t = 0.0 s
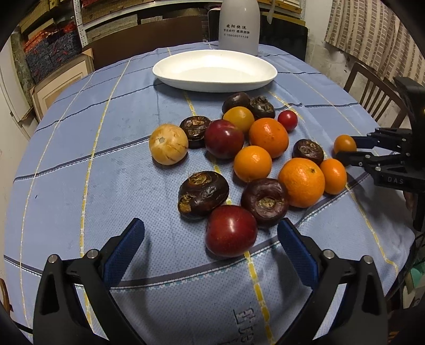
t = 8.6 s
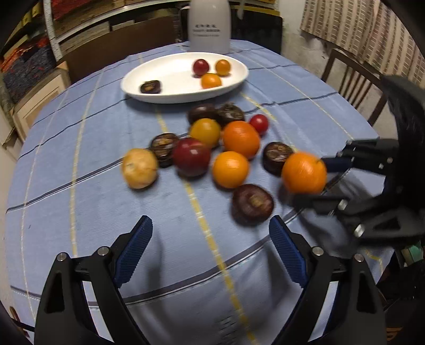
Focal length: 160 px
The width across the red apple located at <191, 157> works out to 0.038 metres.
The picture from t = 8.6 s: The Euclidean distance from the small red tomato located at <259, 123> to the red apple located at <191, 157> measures 0.104 metres.
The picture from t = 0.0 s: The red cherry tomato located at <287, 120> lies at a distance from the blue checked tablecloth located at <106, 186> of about 0.236 metres.
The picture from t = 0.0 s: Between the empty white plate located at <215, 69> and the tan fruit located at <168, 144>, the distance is 0.277 metres.
